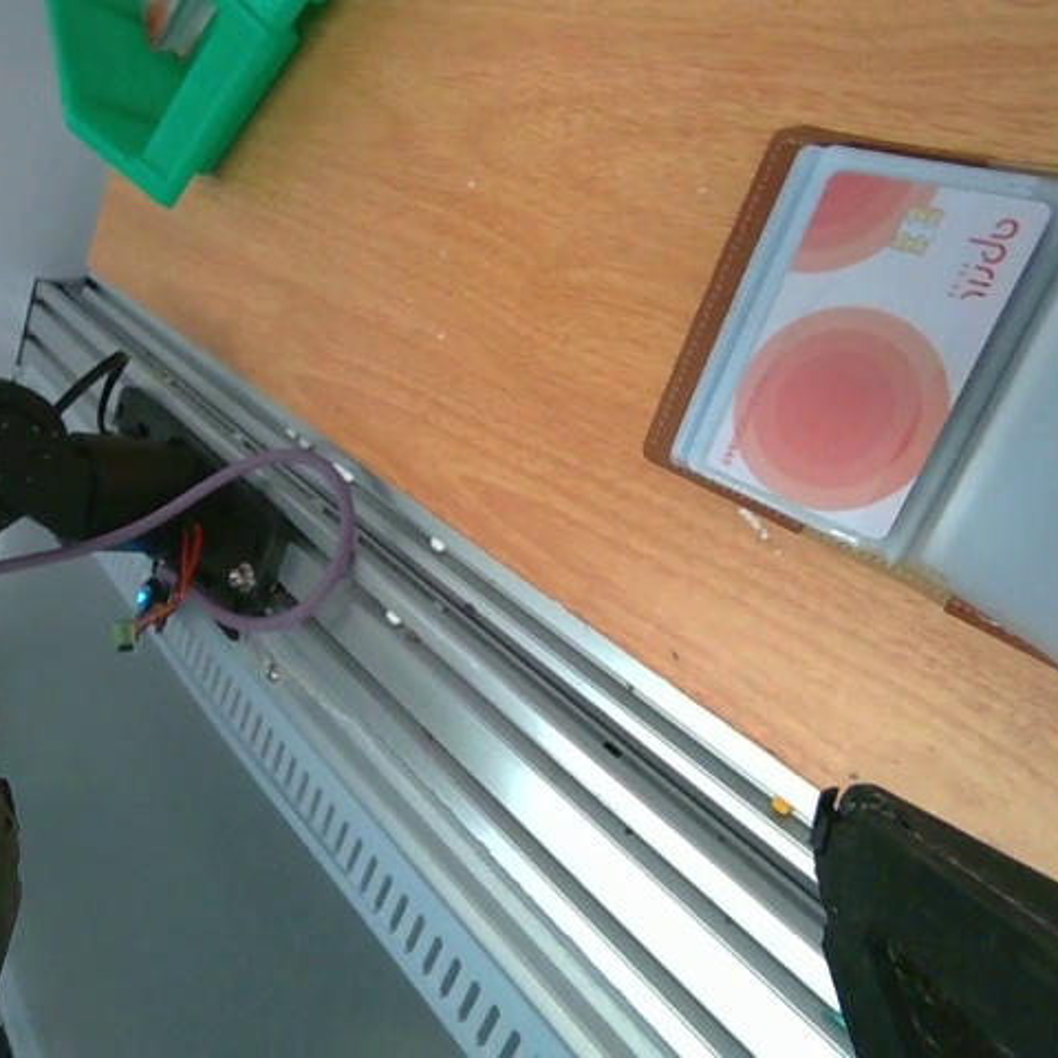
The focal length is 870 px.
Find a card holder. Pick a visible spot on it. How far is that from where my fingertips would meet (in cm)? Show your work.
Where the fingertips would meet: pixel (413, 830), depth ~ 9.5 cm
Card holder: pixel (895, 375), depth ~ 21.6 cm
Ahead = object depth - fingertip depth = 21.6 - 9.5 = 12.1 cm
Right of the fingertips ~ 12.2 cm
Down from the fingertips ~ -7.1 cm
Straight-line distance = sqrt(ahead**2 + right**2 + down**2) = sqrt(12.1**2 + 12.2**2 + (-7.1)**2) = 18.6 cm
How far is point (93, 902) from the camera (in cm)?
55.5
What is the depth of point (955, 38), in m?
0.220
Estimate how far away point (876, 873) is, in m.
0.081
